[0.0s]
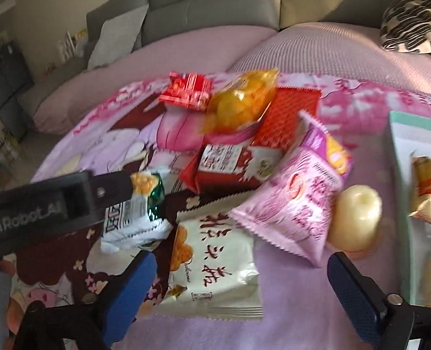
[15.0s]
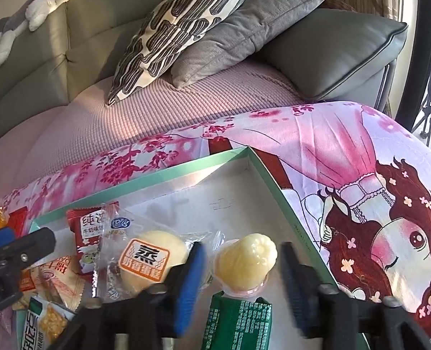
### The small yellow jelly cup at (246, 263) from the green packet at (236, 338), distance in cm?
Approximately 5.0 cm.

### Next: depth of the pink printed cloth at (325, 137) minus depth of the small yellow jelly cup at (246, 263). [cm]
Approximately 14.1 cm.

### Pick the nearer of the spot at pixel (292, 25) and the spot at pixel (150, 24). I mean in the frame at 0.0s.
The spot at pixel (292, 25).

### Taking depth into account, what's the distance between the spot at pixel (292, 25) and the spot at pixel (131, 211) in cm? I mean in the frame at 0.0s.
Approximately 90.5 cm.

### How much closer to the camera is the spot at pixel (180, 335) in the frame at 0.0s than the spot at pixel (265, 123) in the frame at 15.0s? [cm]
19.3 cm.

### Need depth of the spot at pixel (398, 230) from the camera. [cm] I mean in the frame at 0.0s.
Approximately 11.4 cm.

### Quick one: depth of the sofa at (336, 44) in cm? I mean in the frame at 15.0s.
Approximately 32.6 cm.

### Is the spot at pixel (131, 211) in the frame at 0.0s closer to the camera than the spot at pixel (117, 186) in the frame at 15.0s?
Yep.

